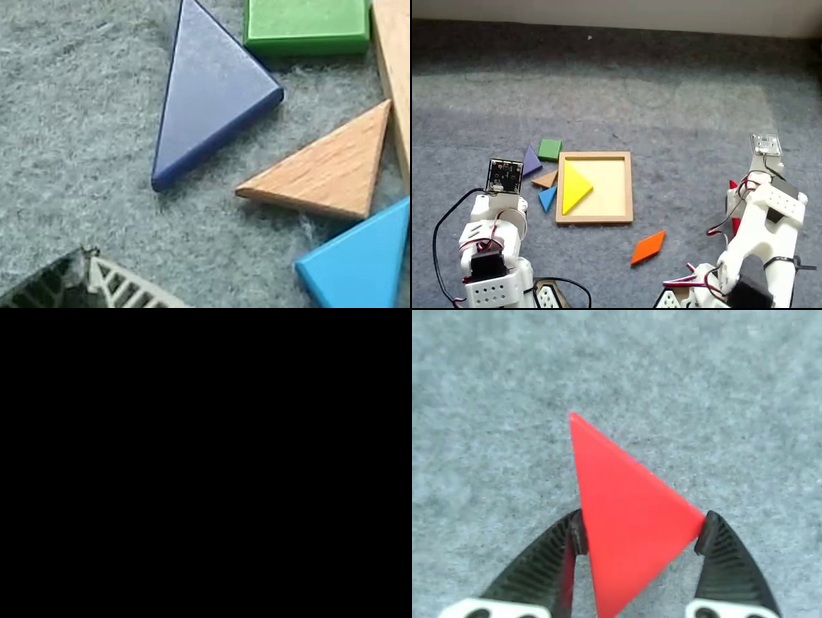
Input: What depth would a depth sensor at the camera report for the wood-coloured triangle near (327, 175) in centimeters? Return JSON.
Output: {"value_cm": 16.2}
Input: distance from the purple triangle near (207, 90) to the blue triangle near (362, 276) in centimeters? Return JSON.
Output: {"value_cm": 6.5}
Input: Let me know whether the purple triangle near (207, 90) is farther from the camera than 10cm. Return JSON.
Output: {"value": true}
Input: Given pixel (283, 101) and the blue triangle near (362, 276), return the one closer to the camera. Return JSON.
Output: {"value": "blue triangle near (362, 276)"}
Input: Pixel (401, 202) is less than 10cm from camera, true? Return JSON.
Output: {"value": false}
